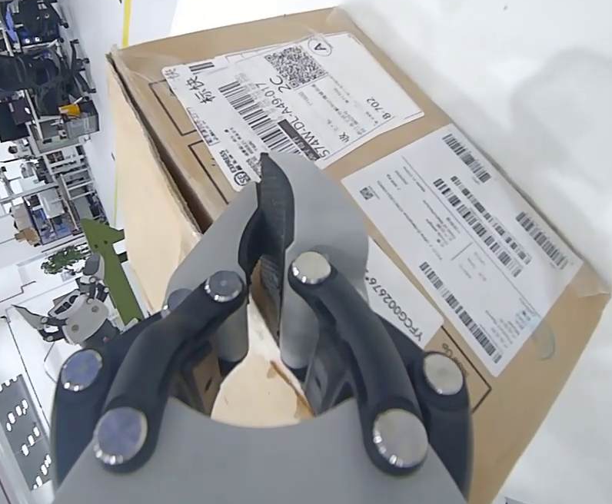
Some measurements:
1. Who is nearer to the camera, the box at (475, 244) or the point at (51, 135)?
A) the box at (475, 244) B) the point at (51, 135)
A
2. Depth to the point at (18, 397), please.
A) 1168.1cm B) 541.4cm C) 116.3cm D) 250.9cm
B
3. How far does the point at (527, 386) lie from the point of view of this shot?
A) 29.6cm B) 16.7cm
B
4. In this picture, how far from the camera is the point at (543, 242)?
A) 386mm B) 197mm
B
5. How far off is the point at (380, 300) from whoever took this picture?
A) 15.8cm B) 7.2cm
A
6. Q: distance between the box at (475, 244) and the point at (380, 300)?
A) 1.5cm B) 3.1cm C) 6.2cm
C
